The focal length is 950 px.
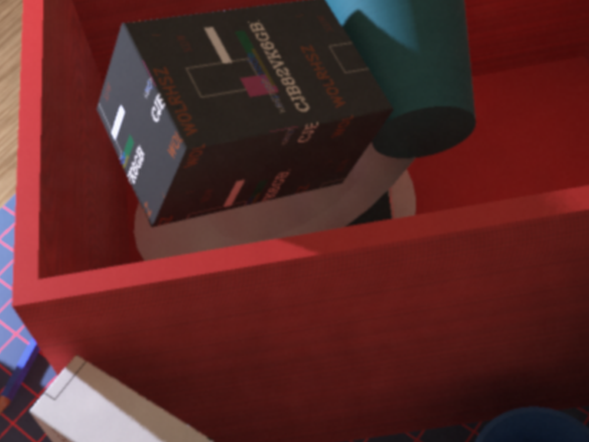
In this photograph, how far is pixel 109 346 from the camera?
47.8cm

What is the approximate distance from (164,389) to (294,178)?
138 mm

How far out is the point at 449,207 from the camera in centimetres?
71.0

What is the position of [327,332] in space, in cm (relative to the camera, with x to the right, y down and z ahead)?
(1.7, 5.8, 49.6)

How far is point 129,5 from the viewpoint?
667mm

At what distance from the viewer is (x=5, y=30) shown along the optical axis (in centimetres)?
191.4

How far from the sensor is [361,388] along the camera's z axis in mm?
555

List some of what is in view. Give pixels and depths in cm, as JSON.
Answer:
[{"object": "cup", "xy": [410, 43], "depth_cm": 50.9}]

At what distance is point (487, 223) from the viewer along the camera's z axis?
0.438 metres

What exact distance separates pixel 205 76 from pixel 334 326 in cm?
14.3

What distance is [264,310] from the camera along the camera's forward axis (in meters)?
0.470

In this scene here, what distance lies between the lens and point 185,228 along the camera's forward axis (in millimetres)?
638

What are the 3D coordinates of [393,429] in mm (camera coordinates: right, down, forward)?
(62, 132, 610)
